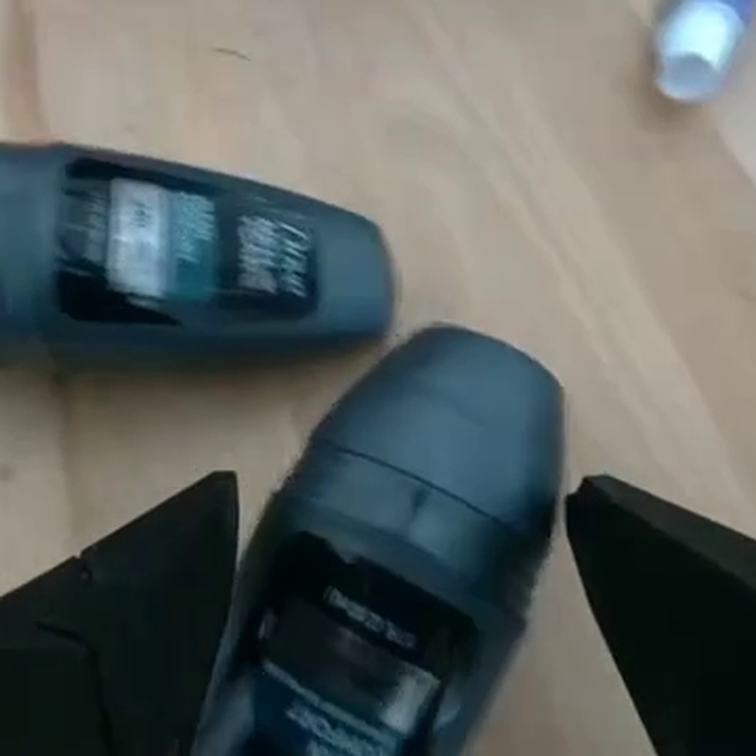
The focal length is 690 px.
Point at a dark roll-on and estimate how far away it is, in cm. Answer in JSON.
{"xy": [383, 568], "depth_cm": 9.3}
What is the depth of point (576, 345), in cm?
16.3
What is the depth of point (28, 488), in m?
0.14
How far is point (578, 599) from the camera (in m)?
0.14
